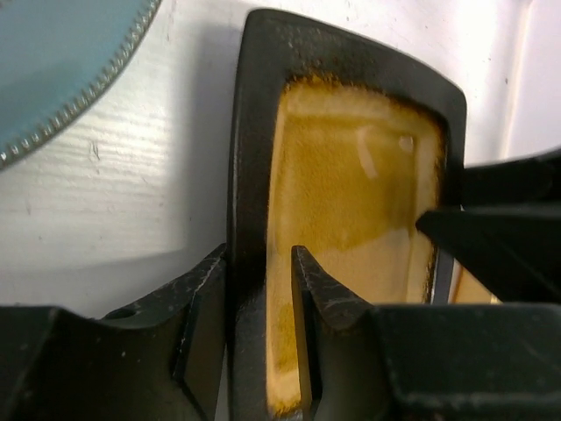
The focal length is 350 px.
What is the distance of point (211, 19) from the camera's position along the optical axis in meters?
0.13

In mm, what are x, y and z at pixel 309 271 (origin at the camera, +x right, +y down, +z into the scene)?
(11, 18, 108)

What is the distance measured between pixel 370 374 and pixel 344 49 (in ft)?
0.50

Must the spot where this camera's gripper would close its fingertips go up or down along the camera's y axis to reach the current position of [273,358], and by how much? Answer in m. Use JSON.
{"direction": "down", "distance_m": 0.051}

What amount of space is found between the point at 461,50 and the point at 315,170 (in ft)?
0.67

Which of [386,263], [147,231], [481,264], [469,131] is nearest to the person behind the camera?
[147,231]

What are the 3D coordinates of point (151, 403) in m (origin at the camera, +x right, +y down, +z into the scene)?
(-0.023, 0.035, 0.063)

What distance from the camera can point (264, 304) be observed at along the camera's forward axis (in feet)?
0.48

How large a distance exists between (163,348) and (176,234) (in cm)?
7.7

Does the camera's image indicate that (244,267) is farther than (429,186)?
No

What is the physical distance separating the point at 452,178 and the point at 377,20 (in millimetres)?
116

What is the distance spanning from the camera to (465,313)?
3.4 centimetres

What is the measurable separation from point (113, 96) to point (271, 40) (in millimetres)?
62

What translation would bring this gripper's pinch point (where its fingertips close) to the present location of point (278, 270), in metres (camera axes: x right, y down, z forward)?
(0.007, 0.010, 0.012)

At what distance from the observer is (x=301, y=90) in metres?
0.15

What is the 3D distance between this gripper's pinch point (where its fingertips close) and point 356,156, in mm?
83

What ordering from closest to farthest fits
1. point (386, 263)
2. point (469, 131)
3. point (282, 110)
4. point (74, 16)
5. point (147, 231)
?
point (74, 16)
point (147, 231)
point (282, 110)
point (386, 263)
point (469, 131)

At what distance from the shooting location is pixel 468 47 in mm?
286

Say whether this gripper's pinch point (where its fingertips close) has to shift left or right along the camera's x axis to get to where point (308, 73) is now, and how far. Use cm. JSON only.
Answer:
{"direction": "right", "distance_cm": 2.0}

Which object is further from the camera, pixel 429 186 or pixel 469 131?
pixel 469 131

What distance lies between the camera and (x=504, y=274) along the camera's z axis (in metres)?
0.18

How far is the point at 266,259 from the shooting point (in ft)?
0.47

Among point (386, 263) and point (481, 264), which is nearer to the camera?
point (481, 264)

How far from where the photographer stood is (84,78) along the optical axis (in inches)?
3.56

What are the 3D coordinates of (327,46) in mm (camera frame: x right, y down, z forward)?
(23, -73, 150)

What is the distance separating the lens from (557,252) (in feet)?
0.55

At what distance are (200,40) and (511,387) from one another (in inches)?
5.45
